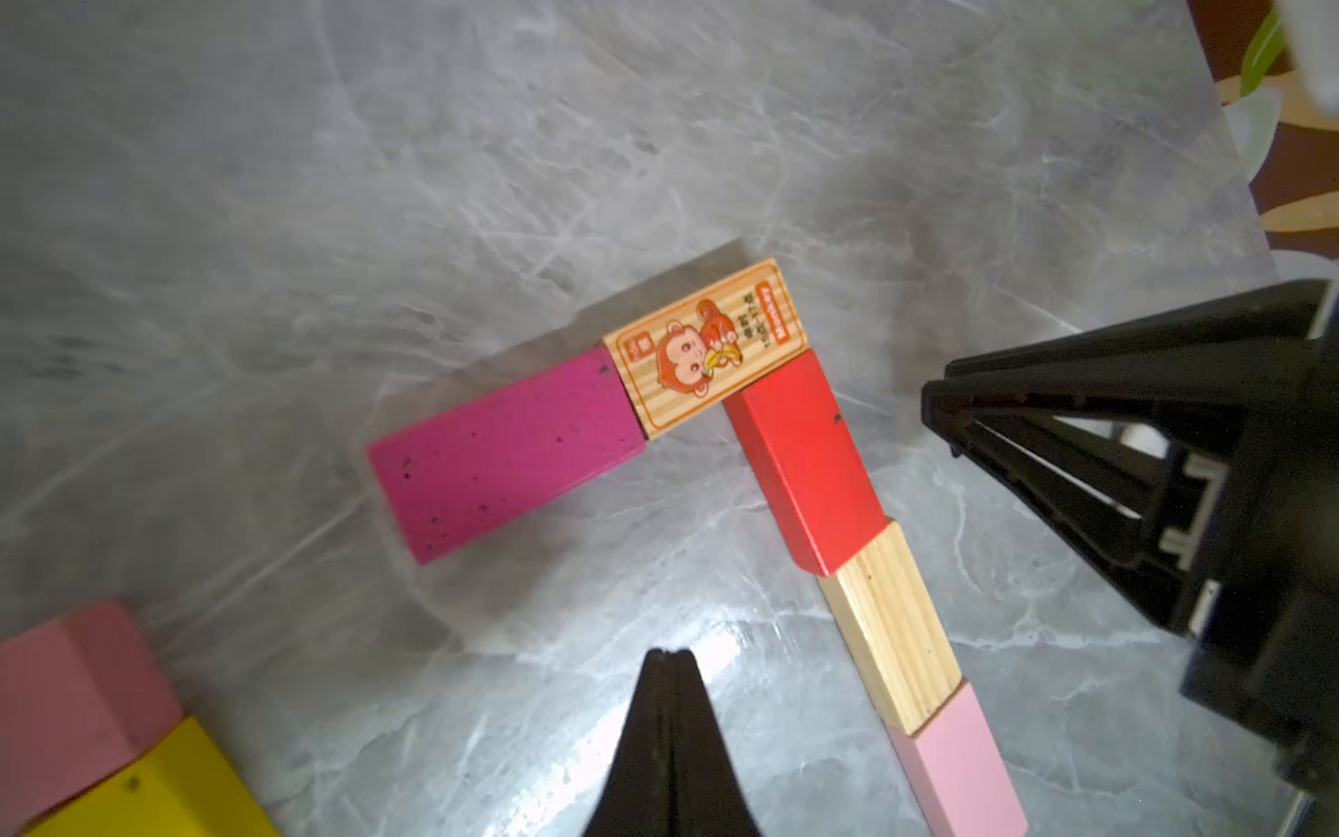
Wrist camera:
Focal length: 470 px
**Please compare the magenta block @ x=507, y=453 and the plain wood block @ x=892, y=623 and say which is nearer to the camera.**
The magenta block is closest.

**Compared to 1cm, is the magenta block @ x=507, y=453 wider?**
yes

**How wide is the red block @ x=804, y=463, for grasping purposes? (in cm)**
Close to 3.2cm.

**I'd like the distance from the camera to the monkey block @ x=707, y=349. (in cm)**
Maybe 13.4cm.

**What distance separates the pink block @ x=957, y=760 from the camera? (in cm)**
Depth: 15.8cm.

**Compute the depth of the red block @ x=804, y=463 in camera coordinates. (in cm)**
I'd estimate 14.3cm.

